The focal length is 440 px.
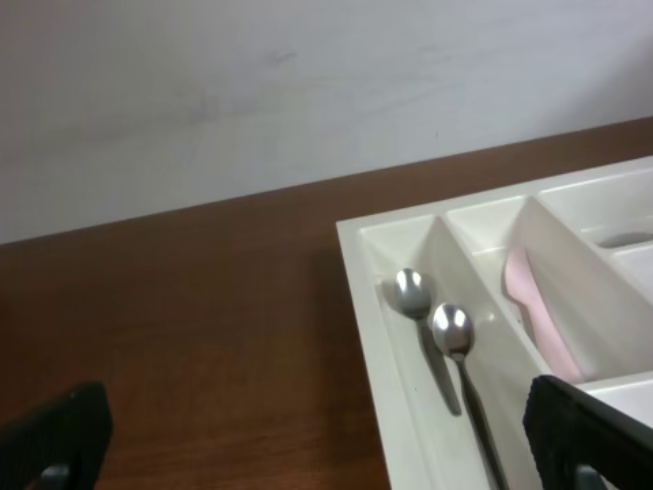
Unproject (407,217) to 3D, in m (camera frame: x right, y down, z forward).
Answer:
(0.072, -0.025, 0.397)

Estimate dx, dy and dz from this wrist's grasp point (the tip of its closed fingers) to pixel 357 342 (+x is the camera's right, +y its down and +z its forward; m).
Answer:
(0.026, 0.042, 0.251)

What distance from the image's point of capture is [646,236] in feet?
1.244

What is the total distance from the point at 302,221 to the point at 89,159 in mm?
312

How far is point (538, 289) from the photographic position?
355 millimetres

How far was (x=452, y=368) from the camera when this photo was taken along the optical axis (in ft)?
1.003

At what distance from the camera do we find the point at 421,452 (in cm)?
21.1

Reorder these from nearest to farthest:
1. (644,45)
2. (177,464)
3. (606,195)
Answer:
1. (177,464)
2. (606,195)
3. (644,45)

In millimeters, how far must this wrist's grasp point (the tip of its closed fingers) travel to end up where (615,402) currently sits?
199

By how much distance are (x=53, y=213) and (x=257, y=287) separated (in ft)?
1.266

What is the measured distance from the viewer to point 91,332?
0.421 m

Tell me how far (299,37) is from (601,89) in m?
0.394

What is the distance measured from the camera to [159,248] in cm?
54.1

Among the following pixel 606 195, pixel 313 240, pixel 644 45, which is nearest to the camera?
pixel 606 195

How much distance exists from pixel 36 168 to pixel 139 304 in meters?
0.301

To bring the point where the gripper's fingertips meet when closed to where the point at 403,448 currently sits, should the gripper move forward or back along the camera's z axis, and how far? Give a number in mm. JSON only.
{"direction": "forward", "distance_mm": 116}

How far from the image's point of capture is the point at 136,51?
532 mm

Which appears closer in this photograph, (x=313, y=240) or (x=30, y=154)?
(x=313, y=240)

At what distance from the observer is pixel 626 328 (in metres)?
0.277

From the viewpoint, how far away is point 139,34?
1.717 ft

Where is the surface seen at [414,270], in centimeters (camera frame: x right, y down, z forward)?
(7.2, 2.1, 36.7)

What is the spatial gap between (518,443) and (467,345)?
74 millimetres

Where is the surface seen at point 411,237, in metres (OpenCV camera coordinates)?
(0.076, -0.007, 0.398)

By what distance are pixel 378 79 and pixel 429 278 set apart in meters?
0.292

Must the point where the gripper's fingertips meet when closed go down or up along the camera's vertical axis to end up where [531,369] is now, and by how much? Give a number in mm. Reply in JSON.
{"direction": "down", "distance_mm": 35}

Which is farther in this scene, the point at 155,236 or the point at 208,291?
the point at 155,236

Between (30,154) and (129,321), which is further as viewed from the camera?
(30,154)
